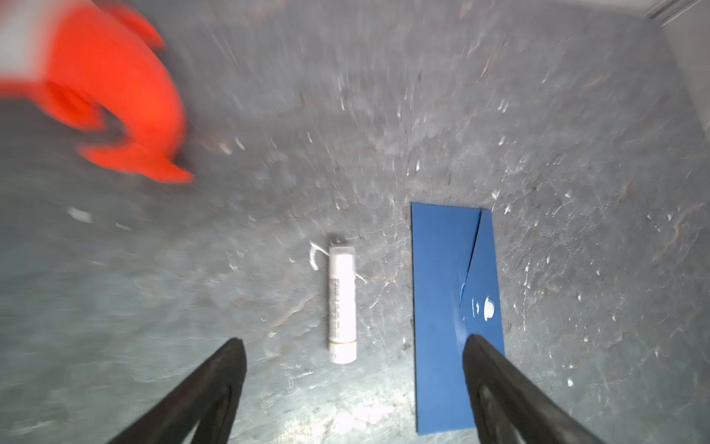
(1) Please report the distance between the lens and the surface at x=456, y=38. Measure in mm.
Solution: 372 millimetres
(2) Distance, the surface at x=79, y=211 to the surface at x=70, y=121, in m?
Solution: 0.075 metres
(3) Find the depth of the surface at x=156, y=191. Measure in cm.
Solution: 23.8 centimetres
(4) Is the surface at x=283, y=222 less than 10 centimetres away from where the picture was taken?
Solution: nope
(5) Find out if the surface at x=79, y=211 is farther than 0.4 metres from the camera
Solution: nope
